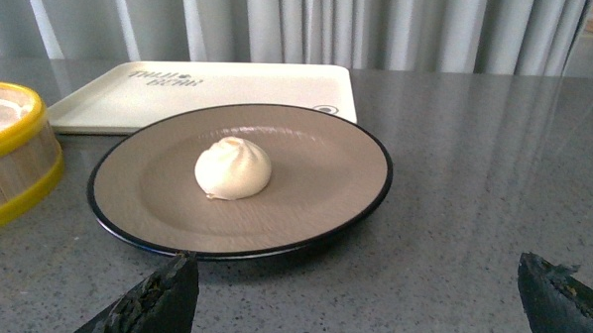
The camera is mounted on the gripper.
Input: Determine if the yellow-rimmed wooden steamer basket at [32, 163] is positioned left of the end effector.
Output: Yes
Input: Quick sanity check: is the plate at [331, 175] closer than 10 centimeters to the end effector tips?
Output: No
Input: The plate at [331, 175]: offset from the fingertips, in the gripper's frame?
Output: In the end effector's own frame, reaching the plate at [331, 175] takes a move of 0.003 meters to the right, 0.093 meters down and 0.205 meters forward.
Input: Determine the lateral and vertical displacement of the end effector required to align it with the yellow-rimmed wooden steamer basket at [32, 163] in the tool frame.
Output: The sideways and vertical offset from the gripper's axis to the yellow-rimmed wooden steamer basket at [32, 163] is 0.246 meters to the left and 0.084 meters down.
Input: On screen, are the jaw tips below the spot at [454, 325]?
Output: No.
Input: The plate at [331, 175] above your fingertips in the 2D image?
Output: Yes.
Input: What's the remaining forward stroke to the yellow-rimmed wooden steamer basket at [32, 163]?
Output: The approach depth from the fingertips to the yellow-rimmed wooden steamer basket at [32, 163] is about 0.210 meters.
